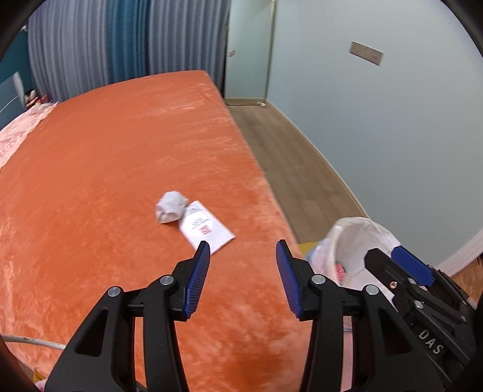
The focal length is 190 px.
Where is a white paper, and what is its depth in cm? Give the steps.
Pixel: (198, 225)
Edges: (190, 243), (215, 217)
Apparent size = √((215 − 190)² + (243 − 217)²) = 36 px
Actual size ≈ 6.8 cm
Distance from the camera = focal length × actual size ÷ apparent size = 190 × 6.8 ÷ 36 = 35.9 cm
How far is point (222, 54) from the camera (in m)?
1.527
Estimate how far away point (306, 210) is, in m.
1.060
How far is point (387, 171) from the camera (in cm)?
80.8
